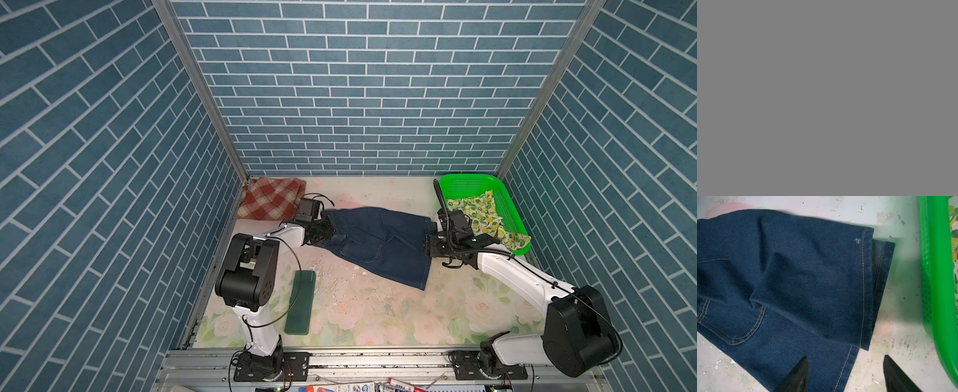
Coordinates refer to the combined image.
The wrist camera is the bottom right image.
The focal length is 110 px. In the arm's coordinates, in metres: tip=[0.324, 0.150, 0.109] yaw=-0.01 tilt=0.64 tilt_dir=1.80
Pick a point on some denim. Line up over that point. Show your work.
Denim: pixel (786, 272)
Where the gripper would land: (850, 343)
Gap right in the image ≈ -0.101 m
Gap up in the image ≈ 0.100 m
Image right, in the arm's axes = (cos(yaw), sin(yaw)) = (cos(-0.01), sin(-0.01)) = (1.000, -0.010)
Image up, in the arm's axes = (-sin(yaw), cos(yaw)) = (0.010, 1.000)
Move = gap right × image right + gap up × image up = -0.101 × (1.000, -0.010) + 0.100 × (0.010, 1.000) = (-0.100, 0.101) m
Target = tip + move = (0.324, 0.150) + (-0.100, 0.101) = (0.224, 0.251) m
Distance to move = √((-0.100)² + 0.101²) = 0.142 m
Lined up before the move (within 0.02 m)? 0.142 ≥ 0.02, so no
